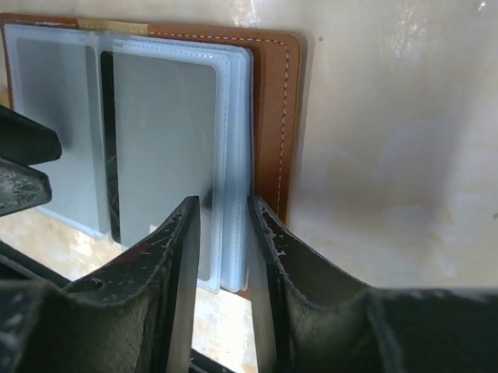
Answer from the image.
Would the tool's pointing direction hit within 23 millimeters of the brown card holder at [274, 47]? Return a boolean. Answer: false
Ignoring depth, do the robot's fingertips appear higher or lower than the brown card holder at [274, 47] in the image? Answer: lower
